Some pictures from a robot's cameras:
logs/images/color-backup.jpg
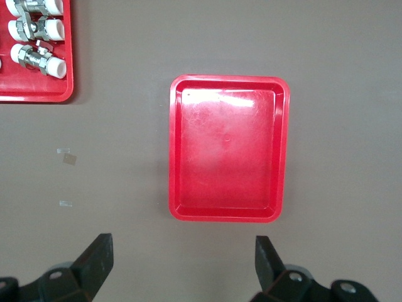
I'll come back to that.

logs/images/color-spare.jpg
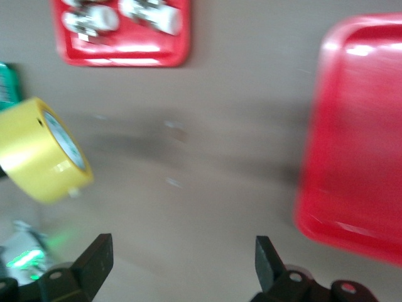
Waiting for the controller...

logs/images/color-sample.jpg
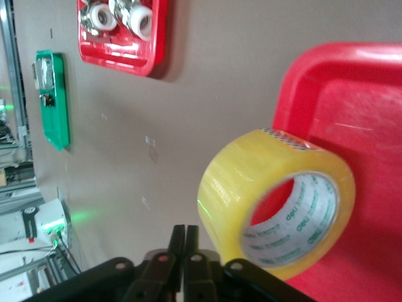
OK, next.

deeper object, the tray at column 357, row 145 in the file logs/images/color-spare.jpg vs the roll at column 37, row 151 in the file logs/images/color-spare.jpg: The tray
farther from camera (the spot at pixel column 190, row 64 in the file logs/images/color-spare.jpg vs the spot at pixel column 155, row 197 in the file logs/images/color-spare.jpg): The spot at pixel column 155, row 197 in the file logs/images/color-spare.jpg
